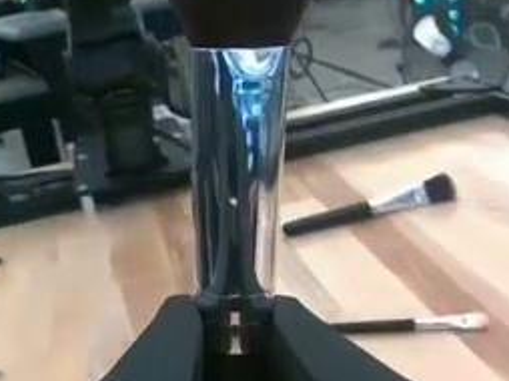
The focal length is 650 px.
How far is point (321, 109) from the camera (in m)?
0.744
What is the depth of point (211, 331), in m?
0.096
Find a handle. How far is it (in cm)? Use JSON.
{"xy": [353, 213], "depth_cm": 48.4}
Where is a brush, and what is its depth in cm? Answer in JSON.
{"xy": [433, 193], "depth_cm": 48.7}
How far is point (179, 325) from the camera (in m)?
0.093
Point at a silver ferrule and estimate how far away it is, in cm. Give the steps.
Location: (237, 93)
Edges: (238, 49), (238, 309)
Span in pixels = 309 − 49 = 260 px
Actual span ≈ 3.7 cm
Distance from the camera = focal length × actual span / span in pixels = 650 × 3.7 / 260 = 9.2 cm
